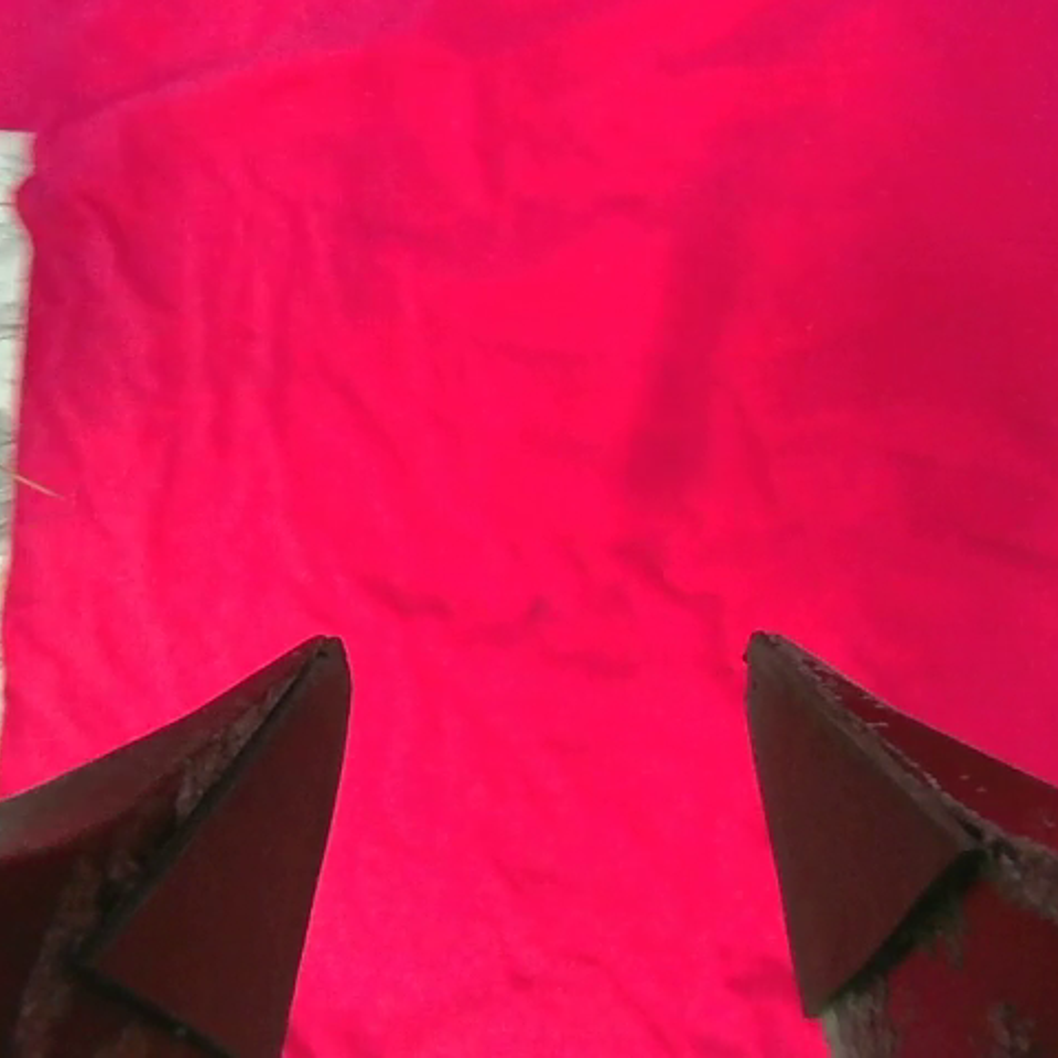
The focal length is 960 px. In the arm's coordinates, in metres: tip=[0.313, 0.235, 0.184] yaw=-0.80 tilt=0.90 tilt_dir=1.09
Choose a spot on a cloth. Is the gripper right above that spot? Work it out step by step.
Cloth: pixel (613, 331)
Going straight down, the gripper lands at: (746, 577)
Gap right in the image ≈ -0.044 m
Gap up in the image ≈ 0.084 m
Image right, in the arm's axes = (cos(yaw), sin(yaw)) = (cos(-0.80), sin(-0.80)) = (0.697, -0.717)
Image up, in the arm's axes = (-sin(yaw), cos(yaw)) = (0.717, 0.697)
Move = gap right × image right + gap up × image up = -0.044 × (0.697, -0.717) + 0.084 × (0.717, 0.697) = (0.030, 0.090) m
Goal = tip + move = (0.313, 0.235) + (0.030, 0.090) = (0.343, 0.325) m
Length of the move = √(0.030² + 0.090²) = 0.095 m
Lined up (within 0.02 m)? 0.095 ≥ 0.02, so no
